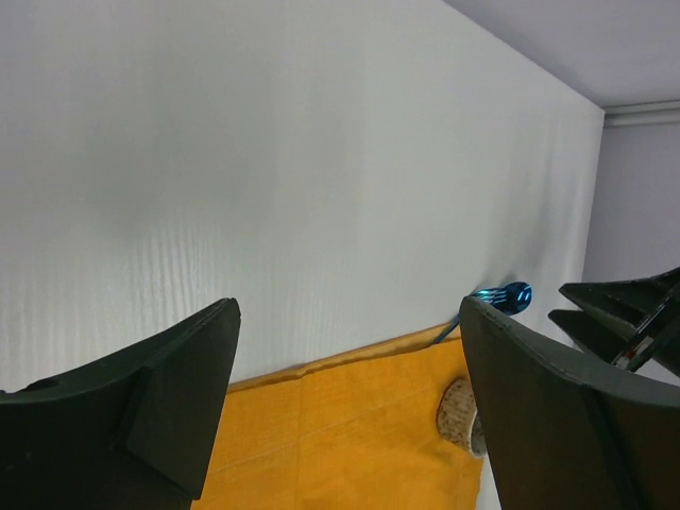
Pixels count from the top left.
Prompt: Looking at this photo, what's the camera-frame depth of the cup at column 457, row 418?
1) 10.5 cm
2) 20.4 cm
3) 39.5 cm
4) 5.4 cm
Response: 3)

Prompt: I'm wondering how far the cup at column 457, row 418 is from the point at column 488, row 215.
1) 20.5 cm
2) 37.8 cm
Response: 1)

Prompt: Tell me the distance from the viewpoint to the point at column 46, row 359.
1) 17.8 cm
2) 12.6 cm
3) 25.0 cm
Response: 1)

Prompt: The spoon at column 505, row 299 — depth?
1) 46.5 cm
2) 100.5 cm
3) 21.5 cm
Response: 1)

